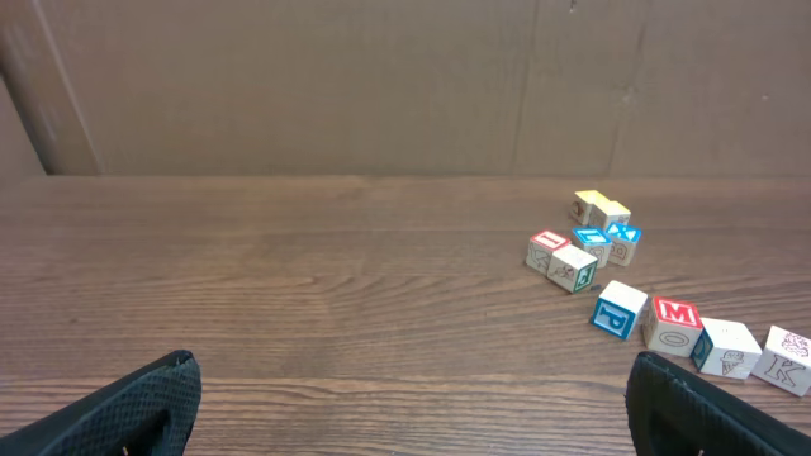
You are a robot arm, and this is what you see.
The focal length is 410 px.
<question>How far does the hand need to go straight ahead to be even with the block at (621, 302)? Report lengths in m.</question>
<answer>0.195 meters</answer>
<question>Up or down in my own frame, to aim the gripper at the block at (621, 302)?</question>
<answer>down</answer>
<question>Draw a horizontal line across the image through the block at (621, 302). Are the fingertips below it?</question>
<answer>yes</answer>
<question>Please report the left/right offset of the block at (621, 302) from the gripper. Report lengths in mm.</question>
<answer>right by 170 millimeters</answer>
